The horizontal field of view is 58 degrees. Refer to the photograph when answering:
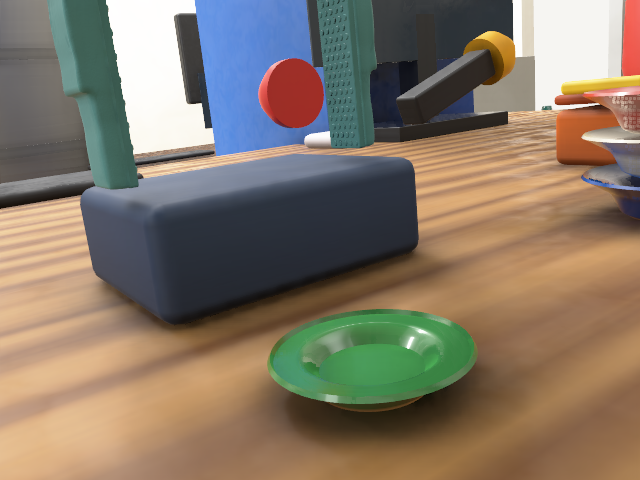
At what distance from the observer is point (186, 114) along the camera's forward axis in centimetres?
470.7

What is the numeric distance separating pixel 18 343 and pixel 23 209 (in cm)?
43.5

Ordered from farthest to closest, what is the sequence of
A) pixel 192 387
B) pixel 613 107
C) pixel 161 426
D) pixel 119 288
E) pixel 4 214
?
1. pixel 4 214
2. pixel 613 107
3. pixel 119 288
4. pixel 192 387
5. pixel 161 426

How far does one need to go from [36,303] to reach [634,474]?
25.8 centimetres

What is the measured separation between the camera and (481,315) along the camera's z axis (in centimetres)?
21.1

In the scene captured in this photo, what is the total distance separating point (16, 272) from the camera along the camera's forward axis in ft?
1.132

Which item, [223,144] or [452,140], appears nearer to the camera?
[452,140]

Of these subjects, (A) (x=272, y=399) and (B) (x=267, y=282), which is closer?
(A) (x=272, y=399)

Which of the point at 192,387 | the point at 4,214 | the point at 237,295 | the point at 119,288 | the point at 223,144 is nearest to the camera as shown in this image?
the point at 192,387

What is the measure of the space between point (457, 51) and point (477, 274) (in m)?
0.924

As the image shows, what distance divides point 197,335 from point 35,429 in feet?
0.222

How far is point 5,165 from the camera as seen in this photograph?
2147 mm

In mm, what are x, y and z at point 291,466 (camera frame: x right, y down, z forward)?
(-7, 53, 135)

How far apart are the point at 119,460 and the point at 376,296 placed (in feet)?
0.413

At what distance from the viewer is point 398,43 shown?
997 mm

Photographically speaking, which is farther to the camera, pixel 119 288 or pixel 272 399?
pixel 119 288

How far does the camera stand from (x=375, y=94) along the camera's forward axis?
1.130m

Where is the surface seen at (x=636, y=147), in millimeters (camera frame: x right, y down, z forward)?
(158, -46, 291)

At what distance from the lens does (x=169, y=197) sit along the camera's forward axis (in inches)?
9.06

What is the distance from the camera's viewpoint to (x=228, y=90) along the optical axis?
1.314 meters

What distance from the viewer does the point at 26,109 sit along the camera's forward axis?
2.163 m

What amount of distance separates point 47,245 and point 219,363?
0.905 ft

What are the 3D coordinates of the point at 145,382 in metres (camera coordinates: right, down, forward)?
(-0.056, 0.045, 0.185)
